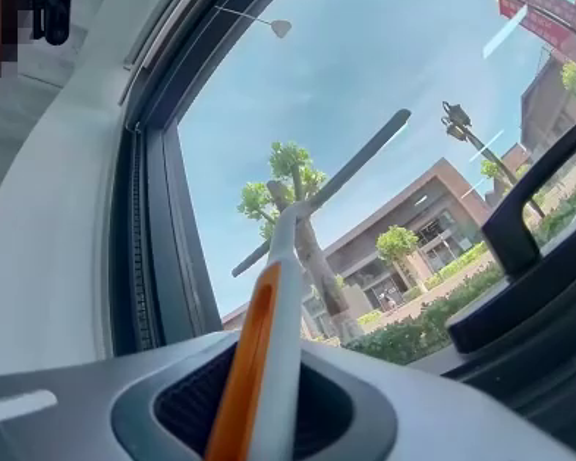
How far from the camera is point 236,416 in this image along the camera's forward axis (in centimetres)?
6.9

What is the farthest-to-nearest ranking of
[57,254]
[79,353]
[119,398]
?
[57,254] > [79,353] > [119,398]

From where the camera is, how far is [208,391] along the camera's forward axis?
3.04 inches

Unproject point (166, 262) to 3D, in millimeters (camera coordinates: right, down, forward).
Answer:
(-223, 59, 369)

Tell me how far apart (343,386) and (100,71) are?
4.108 feet

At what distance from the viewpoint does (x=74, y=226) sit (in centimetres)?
31.9

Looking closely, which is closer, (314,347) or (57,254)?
(314,347)

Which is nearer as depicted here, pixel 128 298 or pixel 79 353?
pixel 79 353

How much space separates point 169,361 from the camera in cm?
6.7

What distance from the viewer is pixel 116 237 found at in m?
0.36

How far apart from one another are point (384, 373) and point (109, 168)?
0.67 meters

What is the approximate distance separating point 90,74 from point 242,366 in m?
1.15

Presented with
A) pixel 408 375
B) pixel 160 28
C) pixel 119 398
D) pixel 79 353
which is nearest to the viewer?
pixel 119 398

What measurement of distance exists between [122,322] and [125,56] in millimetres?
1312

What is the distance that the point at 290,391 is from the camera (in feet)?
0.24

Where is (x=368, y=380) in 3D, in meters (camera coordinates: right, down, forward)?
(0.028, 0.050, 0.065)

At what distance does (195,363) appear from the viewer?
71mm

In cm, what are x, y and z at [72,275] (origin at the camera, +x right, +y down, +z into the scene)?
(-36.8, 8.1, 27.7)

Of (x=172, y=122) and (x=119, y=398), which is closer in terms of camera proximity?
(x=119, y=398)

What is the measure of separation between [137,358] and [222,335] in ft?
0.14

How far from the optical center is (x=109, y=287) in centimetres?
31.4

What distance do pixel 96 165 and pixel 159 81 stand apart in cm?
28.3

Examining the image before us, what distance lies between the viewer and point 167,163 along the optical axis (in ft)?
1.78
